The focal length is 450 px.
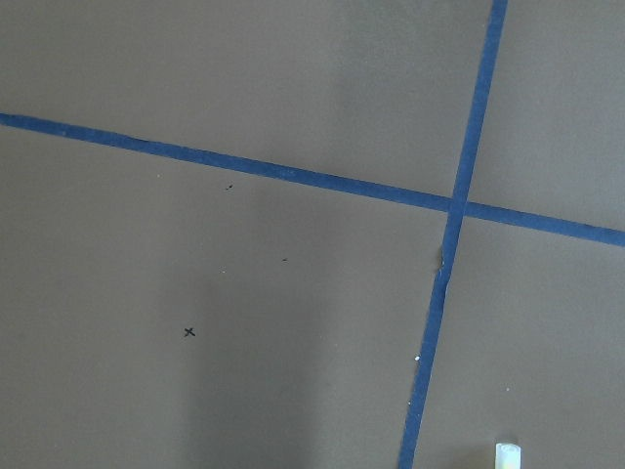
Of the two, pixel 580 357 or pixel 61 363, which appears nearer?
pixel 580 357

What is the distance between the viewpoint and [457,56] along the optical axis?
12.15 inches

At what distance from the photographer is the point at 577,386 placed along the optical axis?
302 millimetres

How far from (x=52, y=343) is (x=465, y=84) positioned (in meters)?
0.343

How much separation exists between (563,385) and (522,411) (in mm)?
33

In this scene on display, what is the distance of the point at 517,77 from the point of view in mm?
306

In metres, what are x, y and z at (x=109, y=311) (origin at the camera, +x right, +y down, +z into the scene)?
(-0.145, 0.056, 0.321)

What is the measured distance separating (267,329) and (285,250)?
0.186 feet

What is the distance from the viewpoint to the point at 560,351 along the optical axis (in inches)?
11.91

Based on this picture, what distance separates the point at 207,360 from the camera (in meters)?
0.317

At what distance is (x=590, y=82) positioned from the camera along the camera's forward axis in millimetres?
303

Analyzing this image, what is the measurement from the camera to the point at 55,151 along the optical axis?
32.5 centimetres

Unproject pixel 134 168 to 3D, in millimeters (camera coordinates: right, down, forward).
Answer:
(-128, -46, 322)

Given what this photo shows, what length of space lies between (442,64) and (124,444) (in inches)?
13.63

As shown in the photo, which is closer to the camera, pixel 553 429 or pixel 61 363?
pixel 553 429

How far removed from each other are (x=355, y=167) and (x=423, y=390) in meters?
0.159

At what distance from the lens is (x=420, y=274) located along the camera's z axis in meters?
0.309

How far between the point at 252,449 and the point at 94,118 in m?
0.260

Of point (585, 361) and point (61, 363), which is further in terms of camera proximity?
point (61, 363)

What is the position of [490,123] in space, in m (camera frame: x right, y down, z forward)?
(0.120, -0.074, 0.307)

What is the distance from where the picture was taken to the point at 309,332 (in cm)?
31.3
